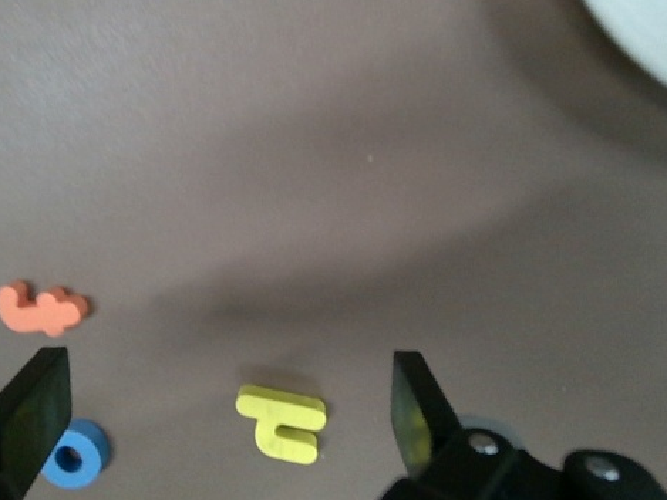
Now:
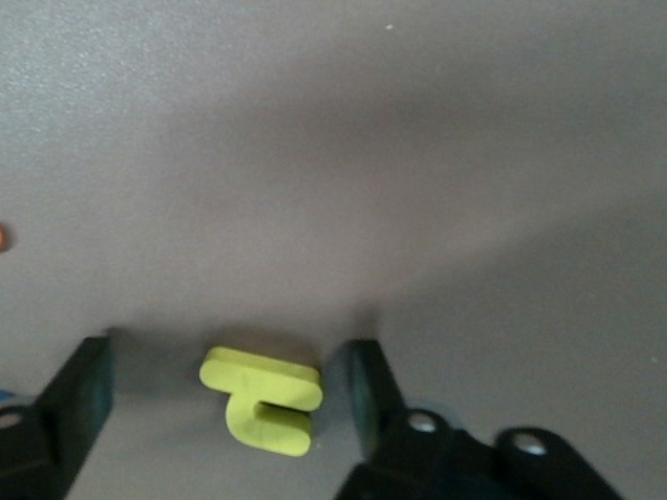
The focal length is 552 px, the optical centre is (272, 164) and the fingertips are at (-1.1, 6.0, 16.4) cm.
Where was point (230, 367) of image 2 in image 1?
[257, 399]
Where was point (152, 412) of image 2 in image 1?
[200, 435]
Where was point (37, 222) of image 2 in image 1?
[114, 294]
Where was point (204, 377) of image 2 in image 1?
[238, 406]
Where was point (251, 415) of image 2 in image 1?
[273, 435]
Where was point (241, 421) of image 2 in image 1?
[266, 439]
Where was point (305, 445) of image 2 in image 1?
[313, 456]
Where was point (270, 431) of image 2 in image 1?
[288, 446]
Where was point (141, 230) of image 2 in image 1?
[188, 287]
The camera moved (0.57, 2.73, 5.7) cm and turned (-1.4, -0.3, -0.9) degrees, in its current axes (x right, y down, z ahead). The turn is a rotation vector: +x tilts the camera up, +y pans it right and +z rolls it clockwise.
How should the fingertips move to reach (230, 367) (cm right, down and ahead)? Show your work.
Match in image 1: (257, 399)
Lens distortion: small
With the camera's turn undone = (257, 399) rotated by (1.4, 0.3, 0.9) degrees = (256, 383)
Disparity in x = 256 - 230 = 26 px
Pixels from centre = 256 - 272 = -16 px
Depth = (focal length * move right - pixels from centre * move ahead) / disparity = (552 * 0.57 - (-16) * 5.7) / 26 = (314.64 - (-91.2)) / 26 = 405.84 / 26 = 15.6 cm
Right of the camera = (x - centre x) * depth / focal length = (230 - 272) * 15.6 / 552 = -1.2 cm
Down from the camera = (y - centre y) * depth / focal length = (367 - 164) * 15.6 / 552 = 5.7 cm
From the fingertips = (right, down, depth) - fingertips = (-1.2, 5.7, 15.6) - (-1.1, 6.0, 16.4) = (-0.1, -0.3, -0.8) cm
If I closed now, would that point be between the fingertips? yes
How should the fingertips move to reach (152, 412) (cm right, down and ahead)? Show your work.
Match in image 1: (200, 435)
Lens distortion: small
With the camera's turn undone = (200, 435) rotated by (1.4, 0.3, 0.9) degrees = (200, 417)
Disparity in x = 200 - 152 = 48 px
Pixels from centre = 200 - 272 = -72 px
Depth = (focal length * move right - pixels from centre * move ahead) / disparity = (552 * 0.57 - (-72) * 5.7) / 48 = (314.64 - (-410.4)) / 48 = 725.04 / 48 = 15.1 cm
Right of the camera = (x - centre x) * depth / focal length = (152 - 272) * 15.1 / 552 = -3.3 cm
Down from the camera = (y - centre y) * depth / focal length = (412 - 164) * 15.1 / 552 = 6.8 cm
From the fingertips = (right, down, depth) - fingertips = (-3.3, 6.8, 15.1) - (-1.1, 6.0, 16.4) = (-2.2, 0.8, -1.3) cm
If I closed now, would that point be between the fingertips? maybe
